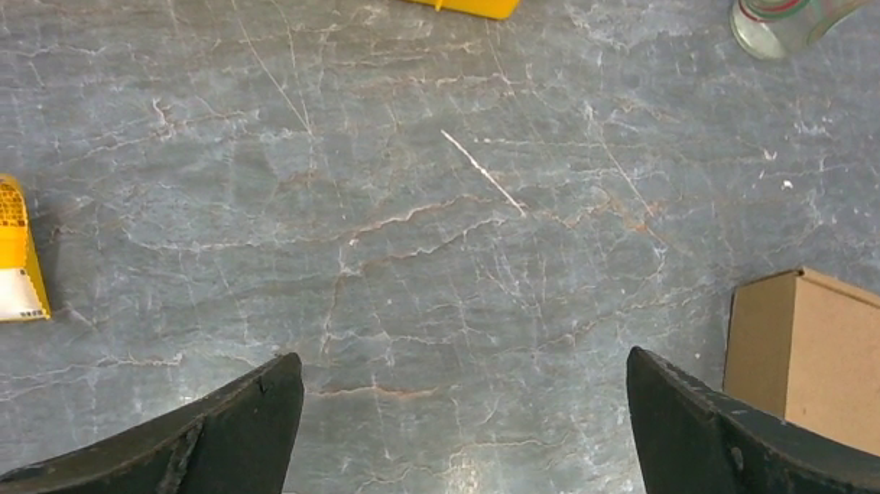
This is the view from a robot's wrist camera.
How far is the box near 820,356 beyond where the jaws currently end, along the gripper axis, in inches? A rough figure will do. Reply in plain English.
The fingertips would come level with the box near 820,356 after a forward move of 4 in.

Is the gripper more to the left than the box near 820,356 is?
Yep.

